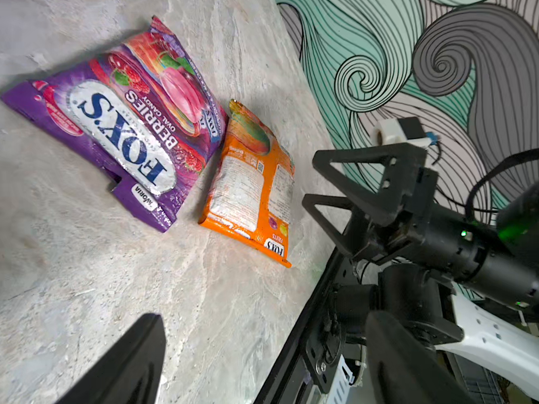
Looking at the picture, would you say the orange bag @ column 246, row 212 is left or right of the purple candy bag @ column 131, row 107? right
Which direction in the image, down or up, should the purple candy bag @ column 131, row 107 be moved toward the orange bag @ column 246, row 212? down
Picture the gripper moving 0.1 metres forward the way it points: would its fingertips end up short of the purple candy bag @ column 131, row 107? Yes
